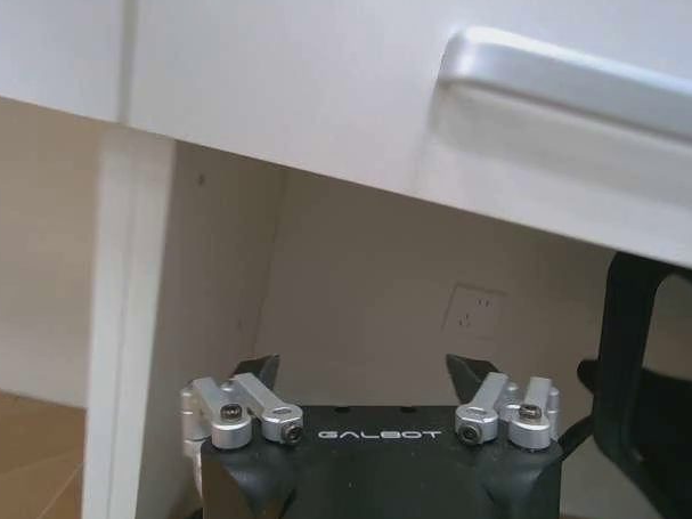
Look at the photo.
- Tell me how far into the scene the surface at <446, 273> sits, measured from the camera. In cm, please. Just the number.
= 71.3
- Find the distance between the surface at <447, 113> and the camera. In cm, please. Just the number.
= 21.3
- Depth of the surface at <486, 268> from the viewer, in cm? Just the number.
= 71.0
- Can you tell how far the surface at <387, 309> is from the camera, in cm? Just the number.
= 72.9
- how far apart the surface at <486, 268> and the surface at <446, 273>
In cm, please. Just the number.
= 6.3
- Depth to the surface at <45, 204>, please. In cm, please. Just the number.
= 69.5
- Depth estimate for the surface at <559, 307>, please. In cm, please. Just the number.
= 72.5
